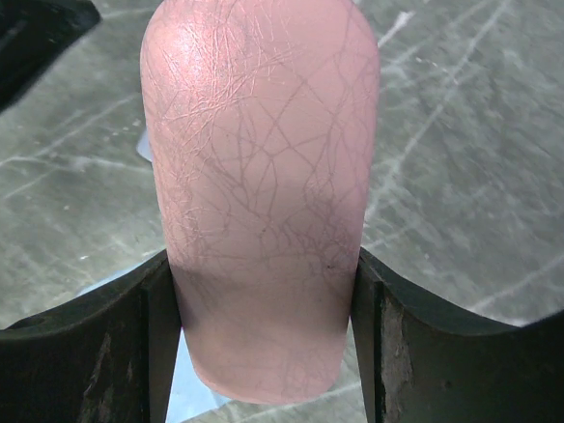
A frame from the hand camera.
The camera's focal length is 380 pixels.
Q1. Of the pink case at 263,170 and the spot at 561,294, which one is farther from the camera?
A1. The spot at 561,294 sits farther back.

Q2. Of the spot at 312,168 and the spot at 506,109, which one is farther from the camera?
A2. The spot at 506,109 sits farther back.

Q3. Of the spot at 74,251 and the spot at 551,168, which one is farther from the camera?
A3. The spot at 74,251 sits farther back.

